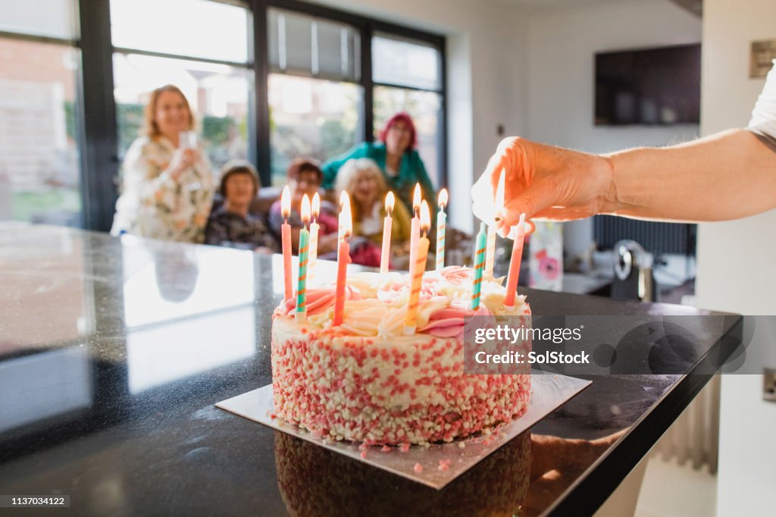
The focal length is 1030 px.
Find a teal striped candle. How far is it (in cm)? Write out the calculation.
Position in the image: (479, 266)
Opposite edges: (474, 310), (483, 223)
Size in the image = sqrt((483 - 474)^2 + (310 - 223)^2) = 87 px
Actual size: about 6.6 cm
Depth = focal length * actual size / size in the image = 1030 * 6.6 / 87 = 78.1 cm
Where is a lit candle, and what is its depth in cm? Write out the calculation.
Position in the image: (343, 256)
Opposite edges: (338, 324), (346, 192)
Size in the image = sqrt((346 - 338)^2 + (324 - 192)^2) = 132 px
Actual size: about 10.0 cm
Depth = focal length * actual size / size in the image = 1030 * 10.0 / 132 = 78.0 cm
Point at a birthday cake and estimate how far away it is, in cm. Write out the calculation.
Position in the image: (392, 361)
Opposite edges: (271, 364), (527, 366)
Size in the image = sqrt((527 - 271)^2 + (366 - 364)^2) = 256 px
Actual size: about 19.3 cm
Depth = focal length * actual size / size in the image = 1030 * 19.3 / 256 = 77.7 cm
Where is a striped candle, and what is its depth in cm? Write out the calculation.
Position in the image: (418, 271)
Opposite edges: (409, 333), (424, 199)
Size in the image = sqrt((424 - 409)^2 + (333 - 199)^2) = 135 px
Actual size: about 10.0 cm
Depth = focal length * actual size / size in the image = 1030 * 10.0 / 135 = 76.3 cm
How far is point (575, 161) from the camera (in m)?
1.100
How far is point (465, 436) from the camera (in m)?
0.781
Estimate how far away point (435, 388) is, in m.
0.771
